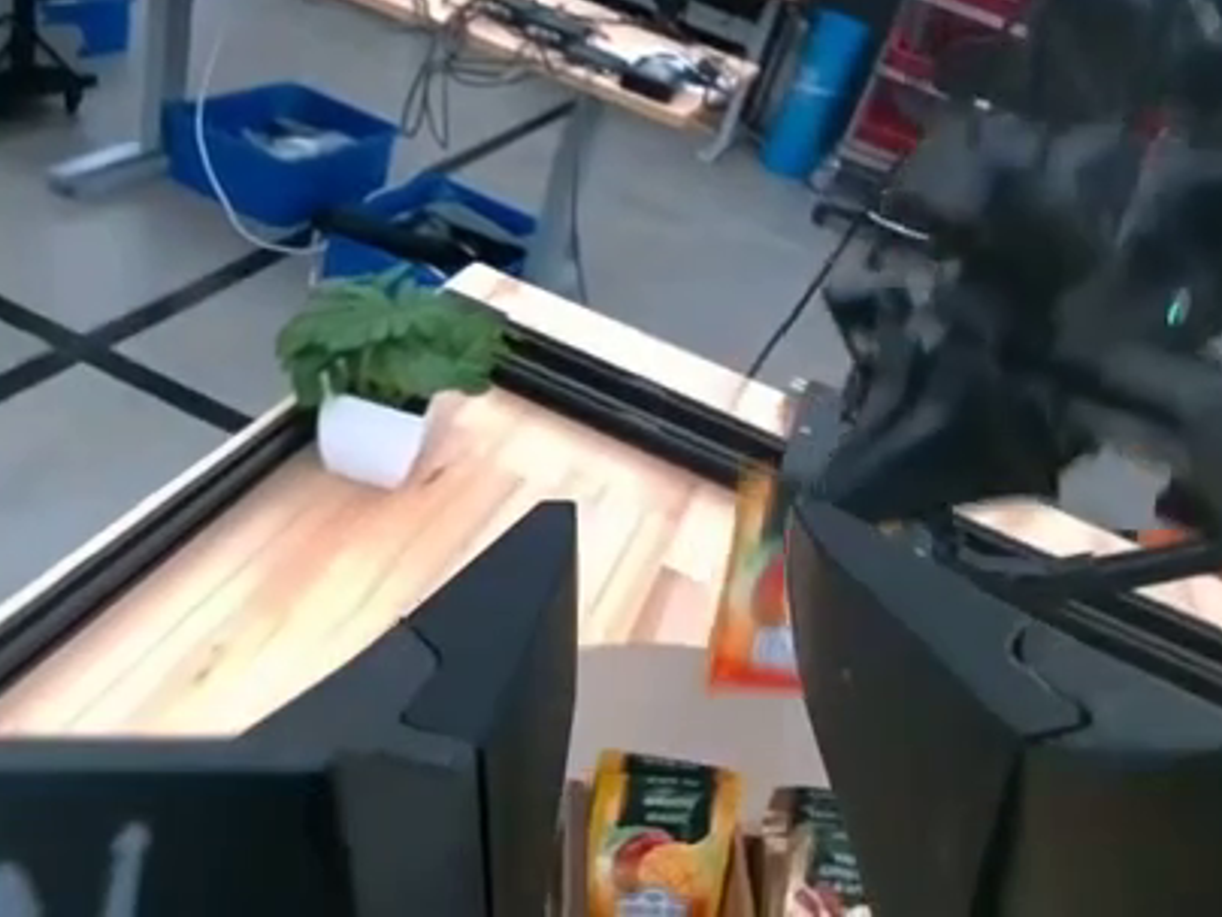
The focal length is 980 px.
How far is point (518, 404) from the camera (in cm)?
77.0
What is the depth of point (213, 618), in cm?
51.6
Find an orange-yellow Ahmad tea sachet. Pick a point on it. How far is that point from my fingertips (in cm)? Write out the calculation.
Where the fingertips would meet: pixel (688, 552), depth: about 11.0 cm
Orange-yellow Ahmad tea sachet: pixel (660, 800), depth: about 41.7 cm
Forward = object depth - fingertip depth = 41.7 - 11.0 = 30.7 cm
Right of the fingertips: about 1.7 cm
Down from the fingertips: about 16.0 cm
Distance = sqrt(forward^2 + right^2 + down^2) = sqrt(30.7^2 + 1.7^2 + 16.0^2) = 34.7 cm
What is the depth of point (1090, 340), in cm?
29.5
